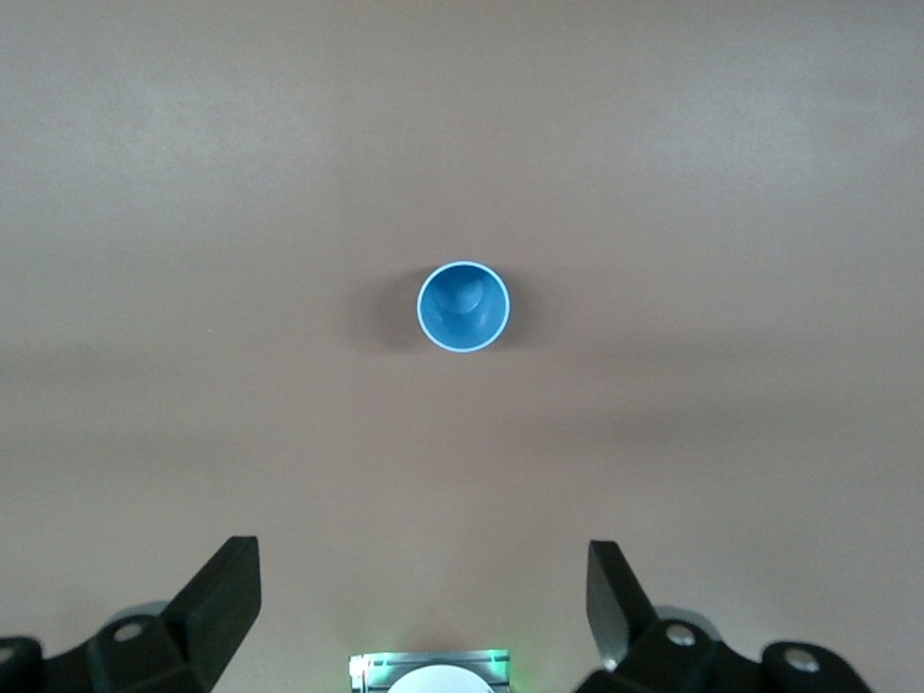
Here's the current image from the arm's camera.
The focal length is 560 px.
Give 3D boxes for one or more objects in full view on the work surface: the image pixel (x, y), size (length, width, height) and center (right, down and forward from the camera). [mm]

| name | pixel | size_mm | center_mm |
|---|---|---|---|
| blue cup | [462, 306] | [81, 71, 86] | [0, -42, 539] |

